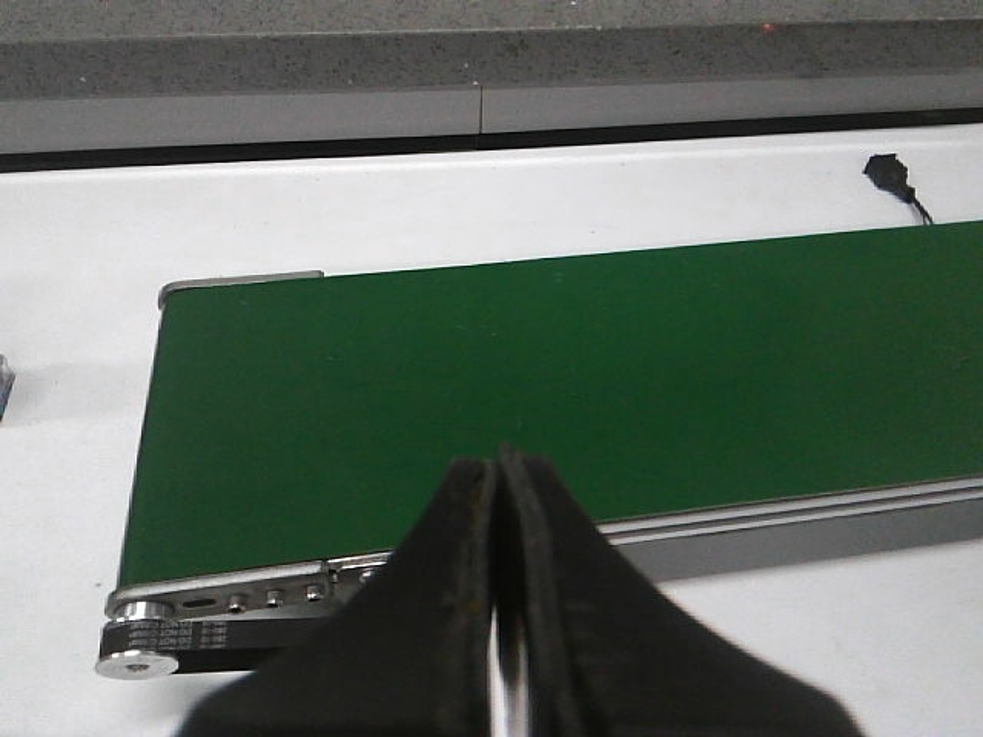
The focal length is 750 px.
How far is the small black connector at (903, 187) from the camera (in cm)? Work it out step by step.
True size ≈ 5.3 cm
Edges: (872, 156), (926, 210)
Size in pixels = √((926 − 872)² + (210 − 156)²) = 76 px
Distance from the camera = focal length × true size / size in pixels = 750 × 5.3 / 76 = 52.3 cm
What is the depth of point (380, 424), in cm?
33.0
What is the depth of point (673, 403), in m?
0.341
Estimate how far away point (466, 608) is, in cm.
7.4
